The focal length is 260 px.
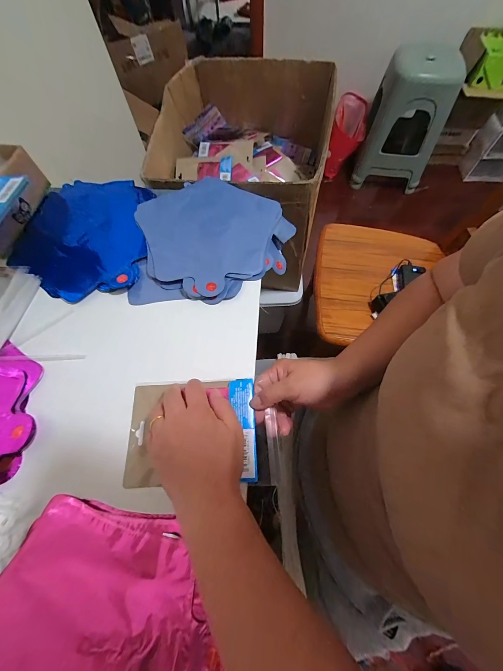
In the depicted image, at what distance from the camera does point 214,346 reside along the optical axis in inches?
17.45

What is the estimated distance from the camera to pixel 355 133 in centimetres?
130.6

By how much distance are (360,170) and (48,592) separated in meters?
1.925

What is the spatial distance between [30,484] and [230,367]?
28.3cm

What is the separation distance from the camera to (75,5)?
2.458 ft

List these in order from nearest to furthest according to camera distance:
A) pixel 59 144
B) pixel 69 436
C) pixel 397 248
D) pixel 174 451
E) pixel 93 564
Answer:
pixel 174 451 < pixel 93 564 < pixel 69 436 < pixel 397 248 < pixel 59 144

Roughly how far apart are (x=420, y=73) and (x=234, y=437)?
181.0 centimetres

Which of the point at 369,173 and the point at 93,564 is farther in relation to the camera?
the point at 369,173

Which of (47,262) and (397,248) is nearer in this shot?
(47,262)

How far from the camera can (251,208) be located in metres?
0.447

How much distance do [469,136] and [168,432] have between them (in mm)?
2239

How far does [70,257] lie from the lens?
0.411 m

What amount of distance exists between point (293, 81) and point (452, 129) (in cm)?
138.2

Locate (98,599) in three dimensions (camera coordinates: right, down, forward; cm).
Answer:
(-14.5, 24.9, 24.1)

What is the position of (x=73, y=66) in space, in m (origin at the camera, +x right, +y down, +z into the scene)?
(-0.611, -0.923, 0.877)

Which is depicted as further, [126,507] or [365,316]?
[365,316]

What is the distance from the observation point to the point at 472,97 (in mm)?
1329

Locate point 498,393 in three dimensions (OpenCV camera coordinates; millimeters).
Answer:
(145, 34, 150)

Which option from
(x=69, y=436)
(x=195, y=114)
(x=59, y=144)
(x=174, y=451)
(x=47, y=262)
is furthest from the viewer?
(x=59, y=144)

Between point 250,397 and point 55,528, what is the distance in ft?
0.811

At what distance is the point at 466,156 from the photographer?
1.565 m

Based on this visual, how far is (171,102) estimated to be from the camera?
2.177 feet

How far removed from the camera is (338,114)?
1.271 m
